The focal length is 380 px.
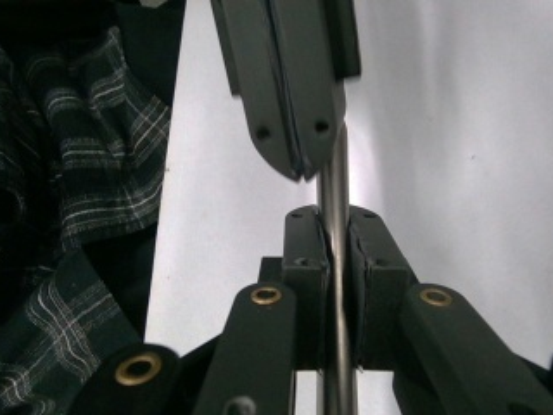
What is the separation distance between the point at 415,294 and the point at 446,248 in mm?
72

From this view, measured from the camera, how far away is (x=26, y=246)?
0.258 m

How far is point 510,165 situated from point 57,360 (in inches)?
10.22

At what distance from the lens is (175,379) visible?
5.3cm

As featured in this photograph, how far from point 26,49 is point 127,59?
9.2cm

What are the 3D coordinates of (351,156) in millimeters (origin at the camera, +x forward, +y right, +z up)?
(151, 31, 21)

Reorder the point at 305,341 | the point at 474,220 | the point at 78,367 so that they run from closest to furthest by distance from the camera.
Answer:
the point at 305,341, the point at 474,220, the point at 78,367

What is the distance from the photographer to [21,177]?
0.233 metres

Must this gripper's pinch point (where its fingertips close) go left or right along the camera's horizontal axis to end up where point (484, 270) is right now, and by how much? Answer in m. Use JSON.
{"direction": "right", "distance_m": 0.058}

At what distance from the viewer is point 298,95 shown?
0.060 m

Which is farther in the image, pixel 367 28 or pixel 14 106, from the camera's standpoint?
pixel 14 106

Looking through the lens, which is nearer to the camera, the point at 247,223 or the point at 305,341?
the point at 305,341

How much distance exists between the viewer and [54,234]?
0.267 metres

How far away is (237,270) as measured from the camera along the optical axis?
5.97 inches

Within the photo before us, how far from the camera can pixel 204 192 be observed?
16.6cm

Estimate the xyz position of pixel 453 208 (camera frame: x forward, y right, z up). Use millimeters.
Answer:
(134, 65, 0)

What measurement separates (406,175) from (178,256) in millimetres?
99

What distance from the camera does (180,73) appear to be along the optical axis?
18.8 cm

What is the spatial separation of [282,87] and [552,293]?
0.115 m

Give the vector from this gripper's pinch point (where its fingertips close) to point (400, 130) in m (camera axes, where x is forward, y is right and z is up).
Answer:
(0.036, 0.036, 0.037)

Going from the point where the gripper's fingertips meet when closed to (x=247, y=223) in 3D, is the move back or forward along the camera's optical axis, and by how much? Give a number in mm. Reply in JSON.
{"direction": "forward", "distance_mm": 44}

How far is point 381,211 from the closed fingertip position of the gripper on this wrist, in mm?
40

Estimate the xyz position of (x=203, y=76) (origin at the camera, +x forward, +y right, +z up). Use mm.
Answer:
(184, -35, 63)

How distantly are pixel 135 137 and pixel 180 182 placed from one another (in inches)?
5.52

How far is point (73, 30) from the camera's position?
12.56 inches

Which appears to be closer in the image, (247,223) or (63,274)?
(247,223)

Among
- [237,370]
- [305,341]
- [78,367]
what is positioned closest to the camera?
[237,370]
